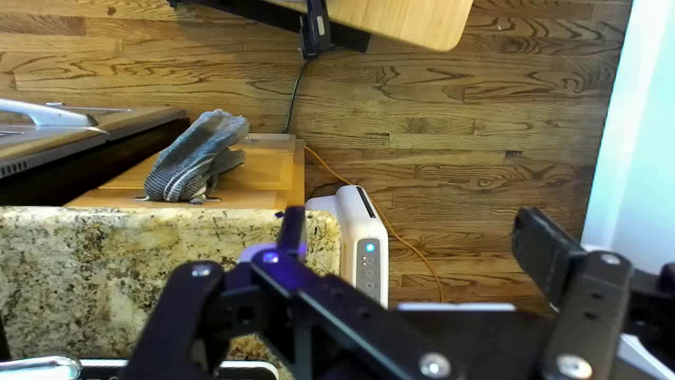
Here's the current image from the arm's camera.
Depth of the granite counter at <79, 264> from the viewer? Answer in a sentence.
The granite counter at <79, 264> appears at a camera distance of 0.48 m.
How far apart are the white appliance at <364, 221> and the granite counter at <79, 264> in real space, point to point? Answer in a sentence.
A string stretched from the white appliance at <364, 221> to the granite counter at <79, 264> would measure 0.71 m.
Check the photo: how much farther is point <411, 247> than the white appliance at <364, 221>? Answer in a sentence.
Along the optical axis, point <411, 247> lies beyond the white appliance at <364, 221> by 0.55 m.
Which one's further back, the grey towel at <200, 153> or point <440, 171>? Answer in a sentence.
Between the grey towel at <200, 153> and point <440, 171>, the one lying at greater depth is point <440, 171>.
